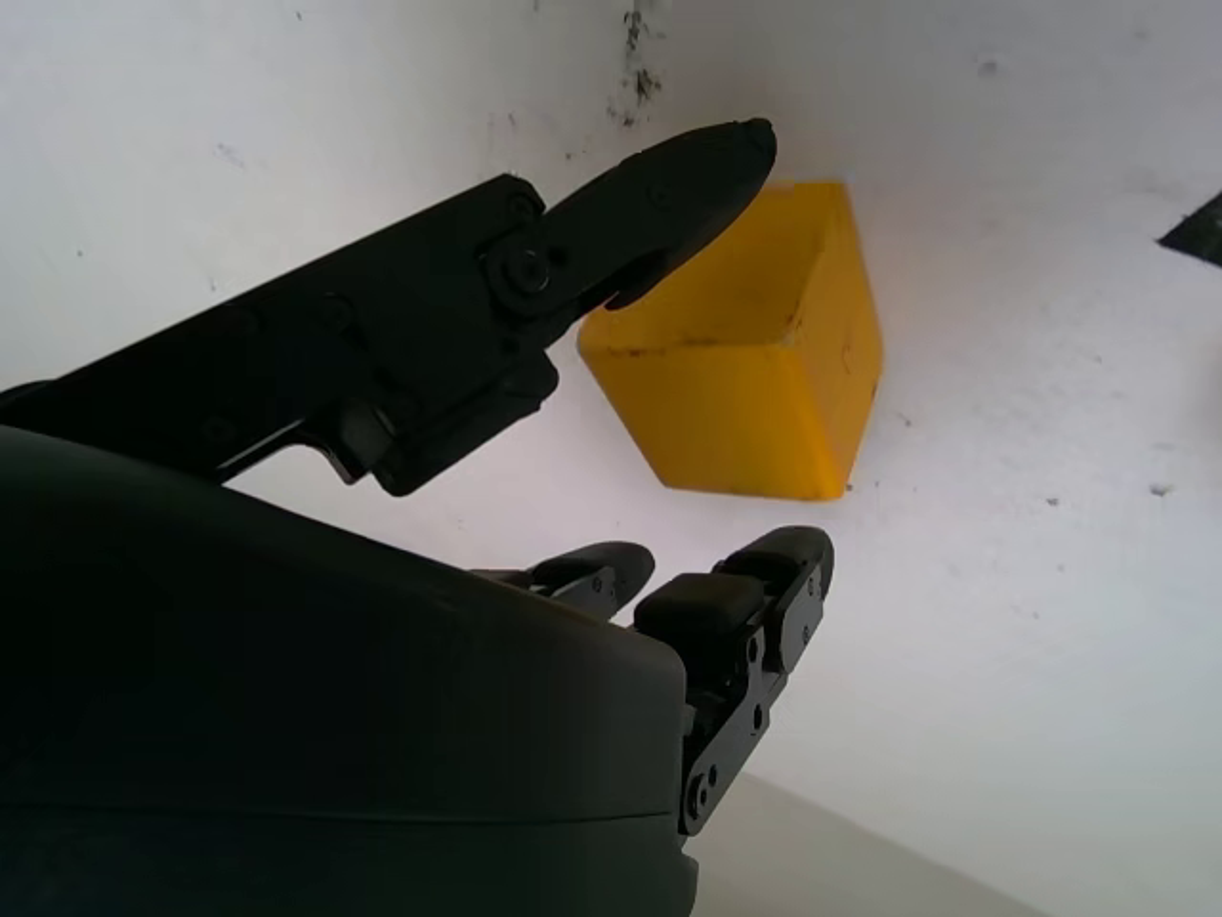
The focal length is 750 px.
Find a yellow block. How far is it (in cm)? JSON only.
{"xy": [743, 373], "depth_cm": 14.2}
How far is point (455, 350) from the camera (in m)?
0.085
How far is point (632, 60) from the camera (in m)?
0.157
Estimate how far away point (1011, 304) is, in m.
0.162
